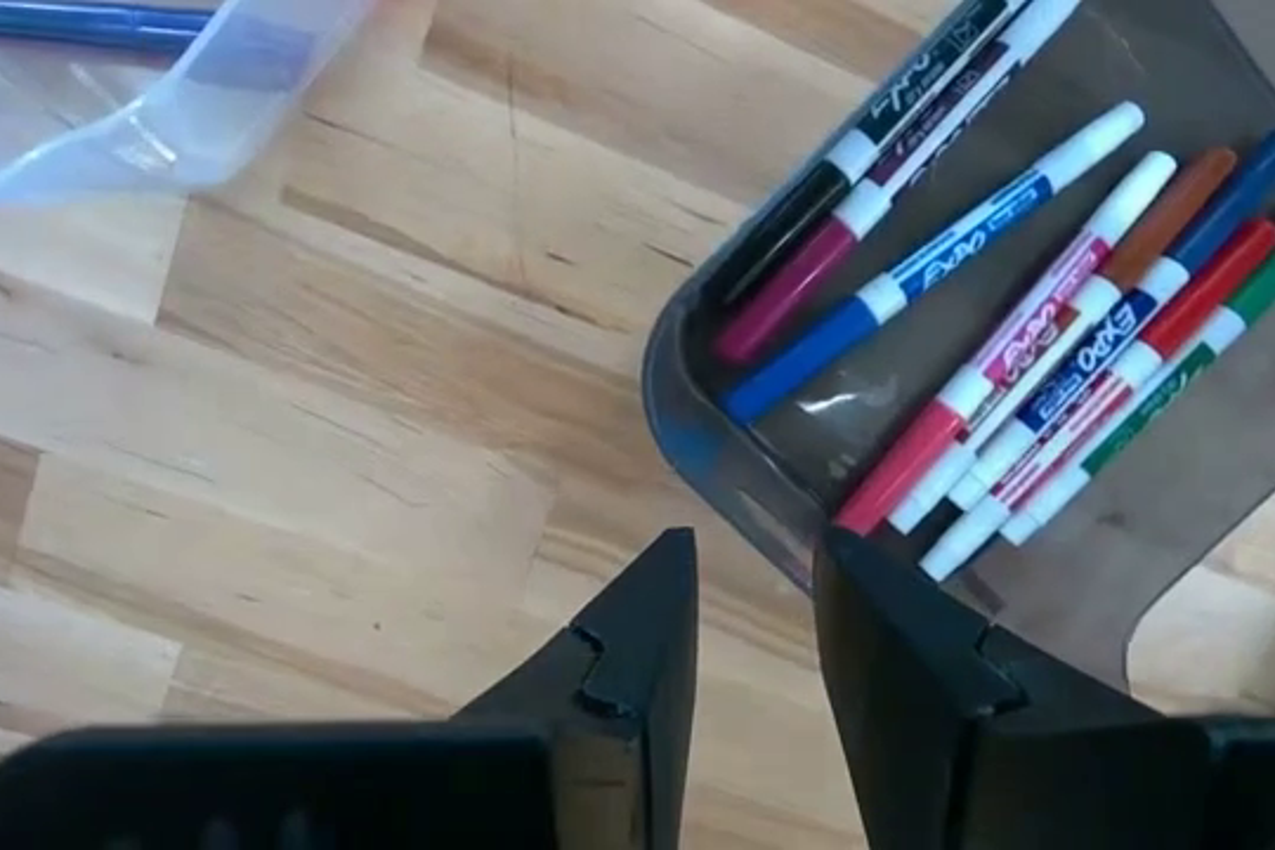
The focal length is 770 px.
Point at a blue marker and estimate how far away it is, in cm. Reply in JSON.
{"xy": [898, 286], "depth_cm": 20.6}
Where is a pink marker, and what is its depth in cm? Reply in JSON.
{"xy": [1014, 48], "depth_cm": 19.6}
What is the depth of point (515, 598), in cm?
23.0
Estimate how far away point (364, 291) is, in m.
0.208
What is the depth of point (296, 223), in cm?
20.3
